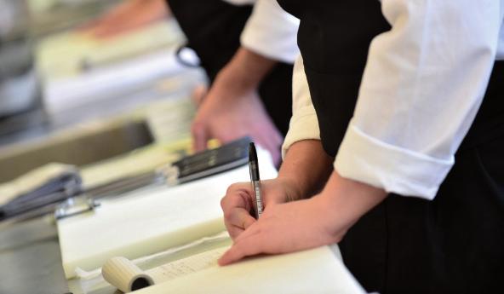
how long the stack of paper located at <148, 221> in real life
0.37 meters

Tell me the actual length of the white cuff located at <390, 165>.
0.14 meters

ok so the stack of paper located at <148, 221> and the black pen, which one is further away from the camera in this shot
the stack of paper

